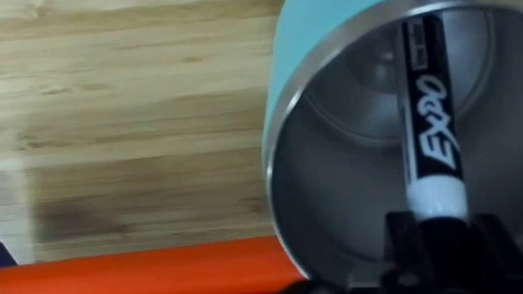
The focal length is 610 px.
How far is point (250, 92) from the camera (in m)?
0.26
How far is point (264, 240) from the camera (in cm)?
21.7
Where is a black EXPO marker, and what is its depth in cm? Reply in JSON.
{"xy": [435, 187], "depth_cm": 16.5}
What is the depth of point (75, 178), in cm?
27.1
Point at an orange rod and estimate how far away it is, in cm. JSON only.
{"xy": [201, 275], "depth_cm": 21.2}
